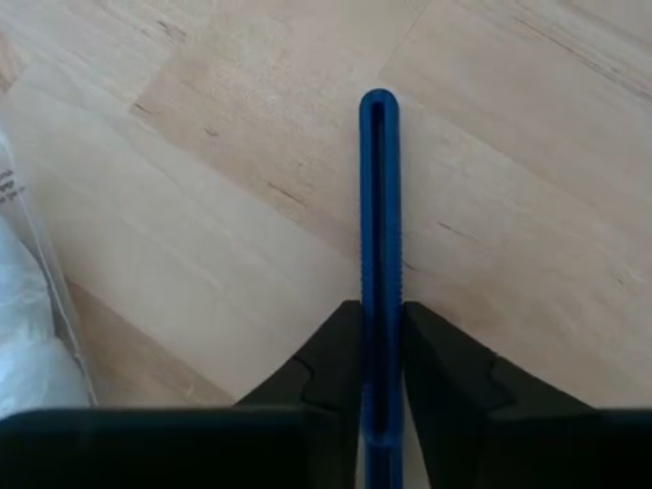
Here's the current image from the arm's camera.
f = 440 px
I want to know how far the surface at [372, 275] is from the thin blue razor located at [378, 204]. Measure in centimetres.
=> I'd say 1.7 centimetres.
Kindly provide the distance between the surface at [151, 188] and the surface at [208, 298]. Measure in centimetres.
=> Just about 3.4 centimetres.
Tell me how far into the scene the thin blue razor located at [378, 204] sits, measured from the camera. Measure in centimetres.
=> It's roughly 10.7 centimetres from the lens.
Camera distance of the surface at [372, 275], in centimetres?
=> It's 10.5 centimetres away.
